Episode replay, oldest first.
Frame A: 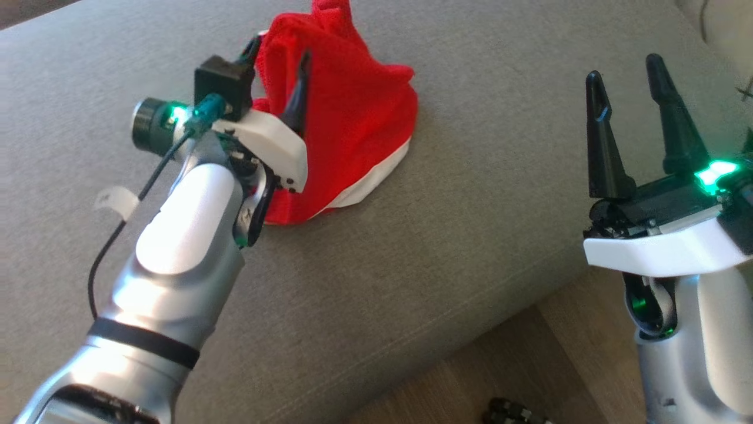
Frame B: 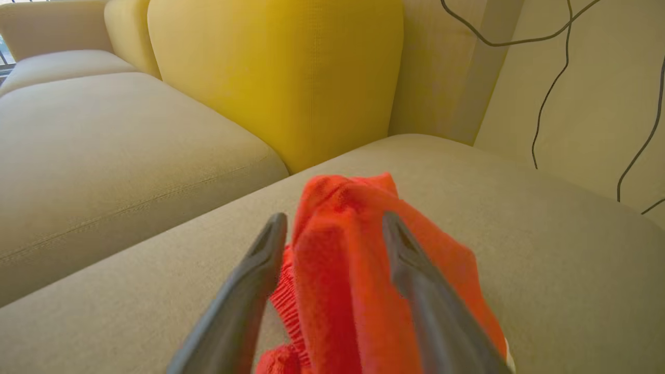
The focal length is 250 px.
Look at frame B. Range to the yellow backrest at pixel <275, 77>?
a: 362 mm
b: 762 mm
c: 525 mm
c: 525 mm

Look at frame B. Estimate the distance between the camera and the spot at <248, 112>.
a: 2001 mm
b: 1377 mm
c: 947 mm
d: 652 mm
d: 652 mm

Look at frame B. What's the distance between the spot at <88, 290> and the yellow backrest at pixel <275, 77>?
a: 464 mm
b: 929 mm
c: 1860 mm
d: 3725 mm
a: 464 mm

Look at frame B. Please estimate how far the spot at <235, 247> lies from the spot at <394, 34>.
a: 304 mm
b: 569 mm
b: 569 mm

